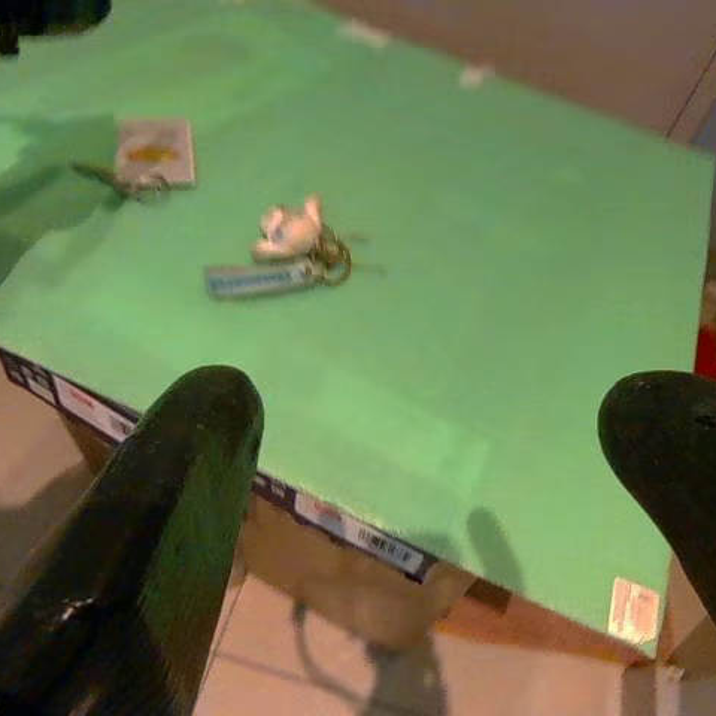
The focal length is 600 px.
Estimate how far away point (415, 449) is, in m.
0.328
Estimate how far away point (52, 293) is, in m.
0.348
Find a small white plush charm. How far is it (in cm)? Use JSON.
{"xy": [288, 231], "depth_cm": 37.2}
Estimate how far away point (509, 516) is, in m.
0.315
